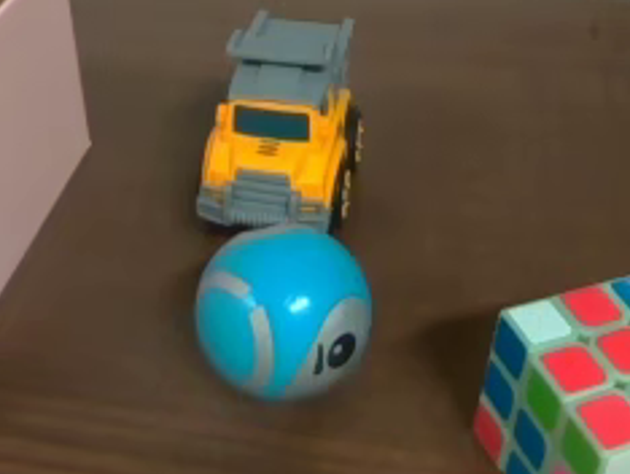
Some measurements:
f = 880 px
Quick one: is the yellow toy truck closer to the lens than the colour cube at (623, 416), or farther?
farther
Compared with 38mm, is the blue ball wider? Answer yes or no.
yes
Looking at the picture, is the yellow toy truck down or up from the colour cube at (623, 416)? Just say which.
up
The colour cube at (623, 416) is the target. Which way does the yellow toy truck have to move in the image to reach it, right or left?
right
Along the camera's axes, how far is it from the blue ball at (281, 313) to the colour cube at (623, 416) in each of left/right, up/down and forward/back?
right 94mm / down 20mm / back 38mm
